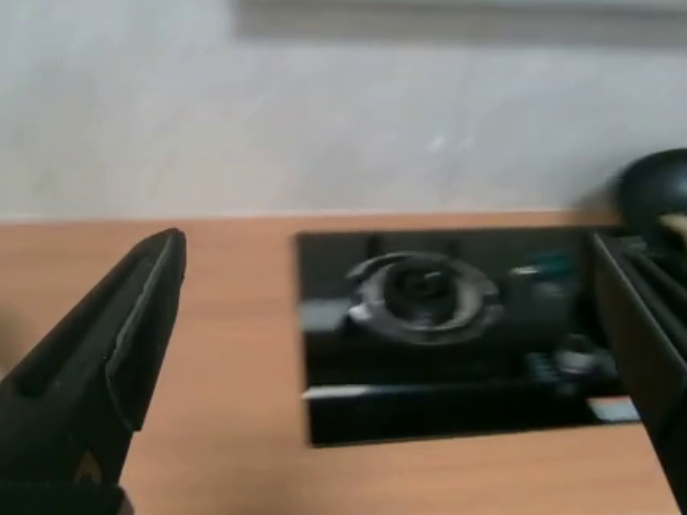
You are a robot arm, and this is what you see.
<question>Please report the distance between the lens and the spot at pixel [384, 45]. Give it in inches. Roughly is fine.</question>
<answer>30 in</answer>
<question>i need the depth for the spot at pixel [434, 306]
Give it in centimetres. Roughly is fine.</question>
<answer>68 cm</answer>
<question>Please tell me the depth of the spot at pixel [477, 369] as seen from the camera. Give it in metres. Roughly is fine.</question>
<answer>0.61 m</answer>
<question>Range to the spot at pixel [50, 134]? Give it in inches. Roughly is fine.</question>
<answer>31 in</answer>
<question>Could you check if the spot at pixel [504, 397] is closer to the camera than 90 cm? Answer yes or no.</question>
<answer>yes</answer>
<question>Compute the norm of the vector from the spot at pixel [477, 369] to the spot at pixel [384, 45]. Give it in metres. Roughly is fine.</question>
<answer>0.48 m</answer>
